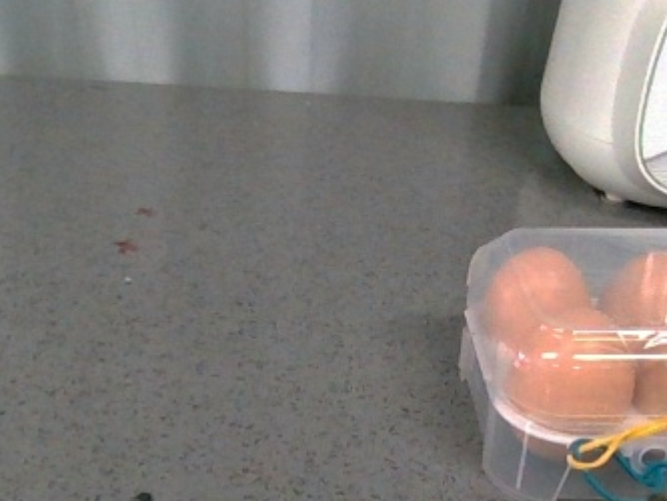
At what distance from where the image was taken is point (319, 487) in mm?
270

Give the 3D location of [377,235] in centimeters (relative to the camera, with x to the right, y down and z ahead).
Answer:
(2.6, -0.8, 47.3)

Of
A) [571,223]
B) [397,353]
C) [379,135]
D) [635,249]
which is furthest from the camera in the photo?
[379,135]

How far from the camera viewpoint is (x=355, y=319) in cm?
38.1

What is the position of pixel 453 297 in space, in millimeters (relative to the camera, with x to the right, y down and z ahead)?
(61, 24, 407)

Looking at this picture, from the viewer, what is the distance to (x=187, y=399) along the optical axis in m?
0.313

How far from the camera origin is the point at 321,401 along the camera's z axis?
317 mm

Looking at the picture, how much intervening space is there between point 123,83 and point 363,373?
51.5cm

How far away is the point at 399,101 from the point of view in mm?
758

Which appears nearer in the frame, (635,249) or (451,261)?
(635,249)

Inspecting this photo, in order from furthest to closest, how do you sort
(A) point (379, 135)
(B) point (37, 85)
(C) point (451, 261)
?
(B) point (37, 85) > (A) point (379, 135) > (C) point (451, 261)

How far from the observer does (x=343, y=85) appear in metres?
0.761

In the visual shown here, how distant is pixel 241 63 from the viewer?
2.484 ft

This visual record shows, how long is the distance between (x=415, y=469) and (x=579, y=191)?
13.07 inches

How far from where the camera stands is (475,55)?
29.28 inches

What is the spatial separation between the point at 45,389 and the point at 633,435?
0.222 metres

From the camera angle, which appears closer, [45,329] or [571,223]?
[45,329]

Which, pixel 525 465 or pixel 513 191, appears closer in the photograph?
pixel 525 465

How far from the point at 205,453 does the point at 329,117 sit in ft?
1.498

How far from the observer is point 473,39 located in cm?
73.8

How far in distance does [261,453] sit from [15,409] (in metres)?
0.099

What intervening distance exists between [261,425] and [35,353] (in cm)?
11.0

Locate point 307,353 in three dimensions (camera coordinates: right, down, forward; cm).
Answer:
(-1.2, 4.6, 35.0)
